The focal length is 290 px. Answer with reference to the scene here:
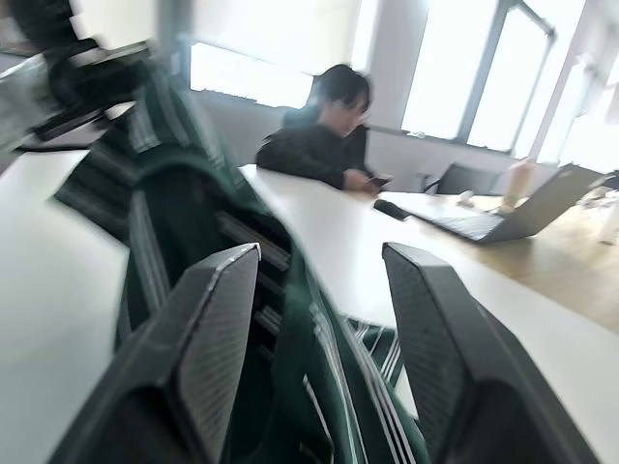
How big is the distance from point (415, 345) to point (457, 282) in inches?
0.72

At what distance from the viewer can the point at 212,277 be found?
6.9 cm

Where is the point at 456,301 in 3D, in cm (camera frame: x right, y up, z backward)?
(3.1, -1.2, -6.4)

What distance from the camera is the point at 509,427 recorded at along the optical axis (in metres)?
0.044

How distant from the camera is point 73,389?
0.681 feet

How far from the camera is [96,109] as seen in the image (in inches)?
9.45

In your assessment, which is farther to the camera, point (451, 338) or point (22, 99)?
point (22, 99)

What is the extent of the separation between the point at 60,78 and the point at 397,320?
0.975 feet

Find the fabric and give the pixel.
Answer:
[184, 194]

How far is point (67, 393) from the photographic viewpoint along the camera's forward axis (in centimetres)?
20.3

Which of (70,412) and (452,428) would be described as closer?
(452,428)

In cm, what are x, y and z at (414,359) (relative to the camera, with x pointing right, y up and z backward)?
(2.5, -2.8, -7.2)

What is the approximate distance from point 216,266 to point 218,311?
0.044ft

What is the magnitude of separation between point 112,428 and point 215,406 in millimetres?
22

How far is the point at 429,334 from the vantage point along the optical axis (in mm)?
65

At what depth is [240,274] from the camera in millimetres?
83

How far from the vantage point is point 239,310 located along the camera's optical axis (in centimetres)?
8.2
